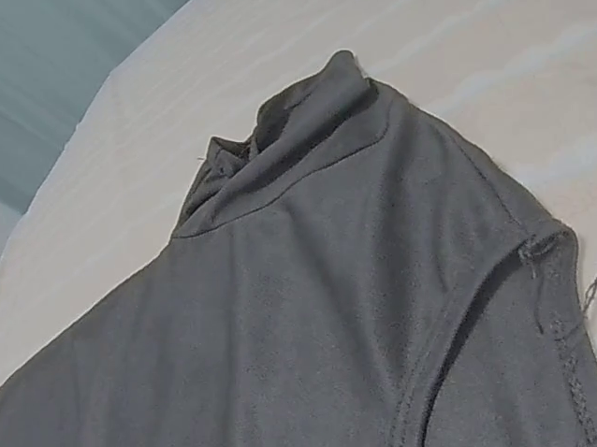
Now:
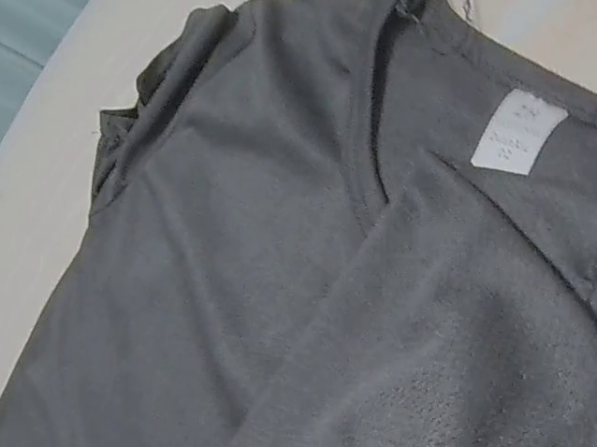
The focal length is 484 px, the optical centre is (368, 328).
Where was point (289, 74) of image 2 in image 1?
[393, 236]
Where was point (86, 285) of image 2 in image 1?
[149, 307]
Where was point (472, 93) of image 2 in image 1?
[547, 408]
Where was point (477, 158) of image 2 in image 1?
out of view
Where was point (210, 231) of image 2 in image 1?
[264, 359]
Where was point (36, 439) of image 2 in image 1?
[64, 418]
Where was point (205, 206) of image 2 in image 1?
[269, 326]
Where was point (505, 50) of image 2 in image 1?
out of view
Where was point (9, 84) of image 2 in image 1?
out of view
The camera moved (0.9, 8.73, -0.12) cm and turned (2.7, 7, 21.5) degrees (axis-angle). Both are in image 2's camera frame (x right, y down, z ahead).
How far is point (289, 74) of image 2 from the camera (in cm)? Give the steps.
Match in image 1: (393, 236)
Lens distortion: too large to triangulate
Depth by eye ~ 19.9 cm
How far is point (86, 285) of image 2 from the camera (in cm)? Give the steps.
Match in image 1: (149, 307)
Lens distortion: too large to triangulate
Depth by eye ~ 28.1 cm
